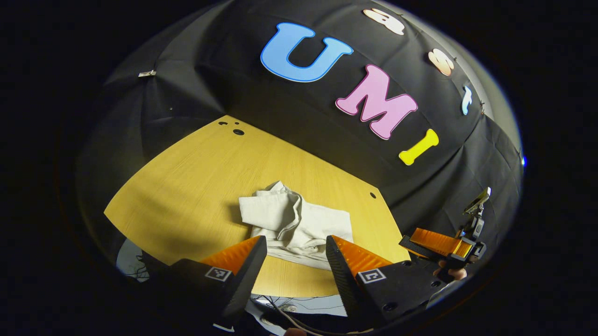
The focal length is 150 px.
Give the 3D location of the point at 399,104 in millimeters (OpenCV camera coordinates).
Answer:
(435, -327, 478)

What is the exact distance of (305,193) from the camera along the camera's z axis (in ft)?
1.658

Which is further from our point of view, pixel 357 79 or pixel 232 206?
pixel 357 79

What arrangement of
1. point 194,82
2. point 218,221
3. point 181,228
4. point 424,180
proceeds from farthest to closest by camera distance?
point 424,180 → point 194,82 → point 218,221 → point 181,228

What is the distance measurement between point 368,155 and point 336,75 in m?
0.476

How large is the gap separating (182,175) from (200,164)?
2.95 inches

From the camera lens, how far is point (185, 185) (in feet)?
0.909

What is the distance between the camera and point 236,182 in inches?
15.17

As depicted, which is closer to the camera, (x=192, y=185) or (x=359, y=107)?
(x=192, y=185)

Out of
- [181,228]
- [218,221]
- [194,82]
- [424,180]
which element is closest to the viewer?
[181,228]

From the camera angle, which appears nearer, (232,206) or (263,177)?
(232,206)

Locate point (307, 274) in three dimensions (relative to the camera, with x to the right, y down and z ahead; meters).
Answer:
(0.019, 0.256, 0.253)

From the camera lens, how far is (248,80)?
497mm

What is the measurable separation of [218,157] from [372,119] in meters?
0.628

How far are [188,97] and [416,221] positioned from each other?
1.776 m

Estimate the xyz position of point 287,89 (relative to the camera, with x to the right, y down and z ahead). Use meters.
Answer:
(-0.049, -0.377, 0.530)

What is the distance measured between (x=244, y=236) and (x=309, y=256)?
5.91 inches

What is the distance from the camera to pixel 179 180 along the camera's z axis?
27.5 centimetres

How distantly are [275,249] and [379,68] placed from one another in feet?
2.404

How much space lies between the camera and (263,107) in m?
0.614

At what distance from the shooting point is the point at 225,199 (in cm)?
31.9

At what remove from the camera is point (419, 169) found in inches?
27.46

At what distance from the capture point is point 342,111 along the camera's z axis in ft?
1.861
